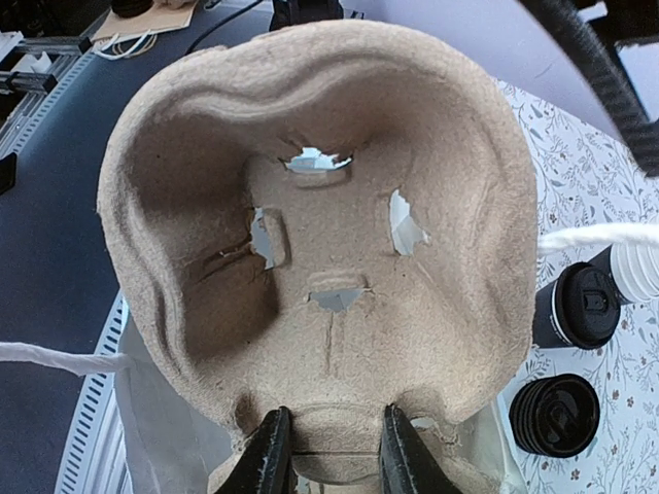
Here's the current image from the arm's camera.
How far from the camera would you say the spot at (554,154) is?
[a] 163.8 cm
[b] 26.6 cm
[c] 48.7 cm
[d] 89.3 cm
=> c
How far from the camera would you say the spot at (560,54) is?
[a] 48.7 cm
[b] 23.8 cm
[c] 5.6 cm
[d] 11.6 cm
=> a
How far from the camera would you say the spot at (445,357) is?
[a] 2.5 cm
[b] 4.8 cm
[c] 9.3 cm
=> c
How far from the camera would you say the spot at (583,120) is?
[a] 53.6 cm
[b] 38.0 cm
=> a
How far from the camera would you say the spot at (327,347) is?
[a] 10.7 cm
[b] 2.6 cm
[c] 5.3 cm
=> a
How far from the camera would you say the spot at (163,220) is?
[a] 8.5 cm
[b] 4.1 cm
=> a
